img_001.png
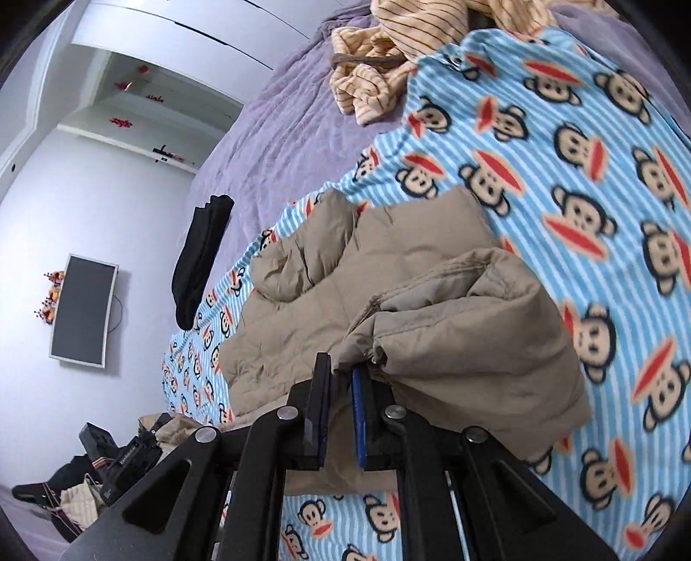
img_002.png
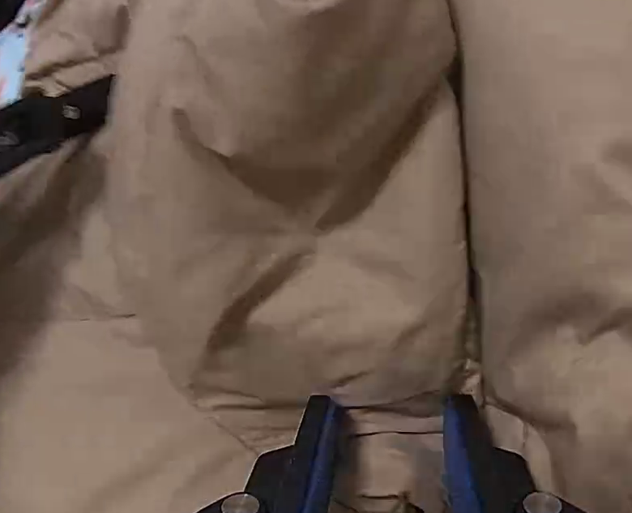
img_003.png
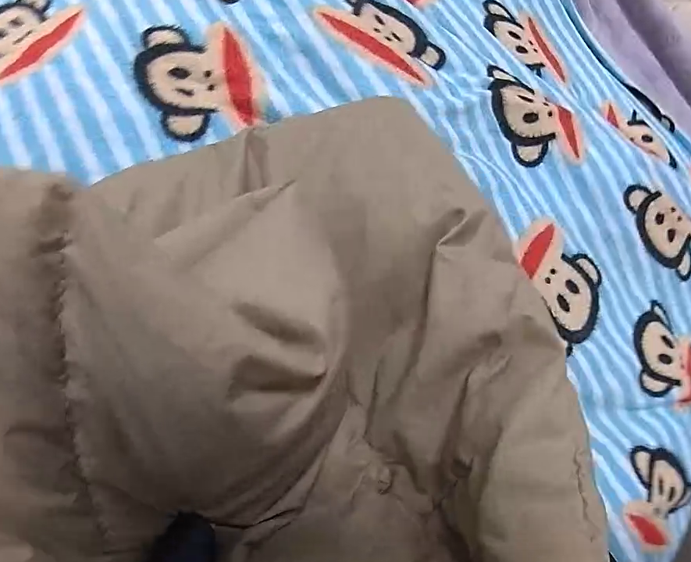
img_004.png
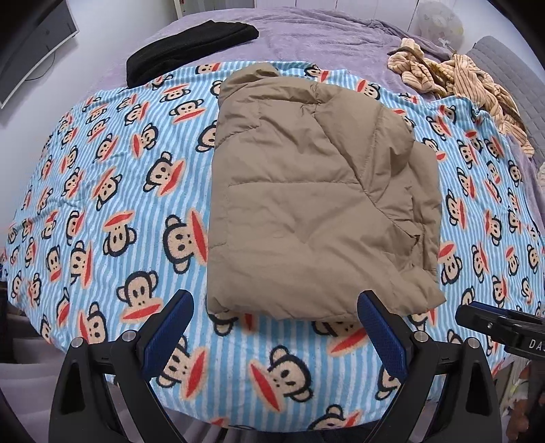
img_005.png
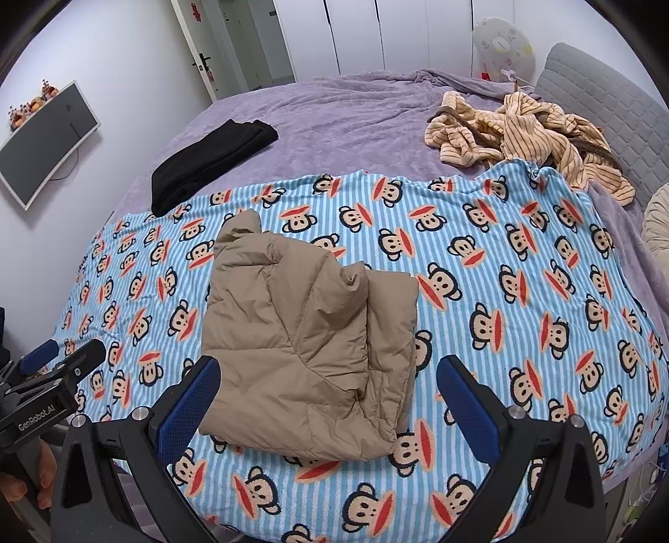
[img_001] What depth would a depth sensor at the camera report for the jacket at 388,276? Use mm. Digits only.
297
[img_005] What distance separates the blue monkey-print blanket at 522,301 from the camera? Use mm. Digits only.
371
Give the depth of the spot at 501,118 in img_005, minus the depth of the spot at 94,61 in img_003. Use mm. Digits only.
291
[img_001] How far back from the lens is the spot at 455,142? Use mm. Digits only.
282
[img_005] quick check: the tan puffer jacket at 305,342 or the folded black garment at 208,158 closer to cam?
tan puffer jacket
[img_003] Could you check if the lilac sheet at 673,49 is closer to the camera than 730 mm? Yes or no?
yes
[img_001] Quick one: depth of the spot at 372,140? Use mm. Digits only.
413
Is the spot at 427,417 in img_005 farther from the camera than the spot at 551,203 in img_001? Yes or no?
yes
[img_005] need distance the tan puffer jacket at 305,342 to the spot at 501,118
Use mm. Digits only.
801
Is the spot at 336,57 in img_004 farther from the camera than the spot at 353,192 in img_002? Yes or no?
yes
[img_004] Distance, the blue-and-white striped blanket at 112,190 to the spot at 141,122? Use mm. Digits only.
168
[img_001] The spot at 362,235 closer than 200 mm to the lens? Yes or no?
no
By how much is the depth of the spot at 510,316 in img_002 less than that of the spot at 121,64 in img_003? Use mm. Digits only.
104
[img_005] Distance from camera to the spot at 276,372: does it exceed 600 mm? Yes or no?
no
